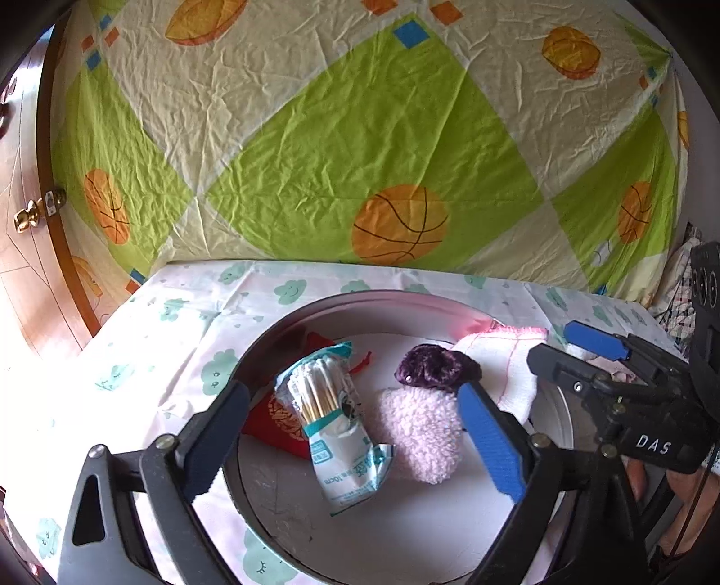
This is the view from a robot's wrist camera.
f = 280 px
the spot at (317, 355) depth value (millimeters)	188
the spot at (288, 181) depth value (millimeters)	353
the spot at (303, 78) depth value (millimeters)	261
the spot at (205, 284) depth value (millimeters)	409
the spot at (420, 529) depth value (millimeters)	145
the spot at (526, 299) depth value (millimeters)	409
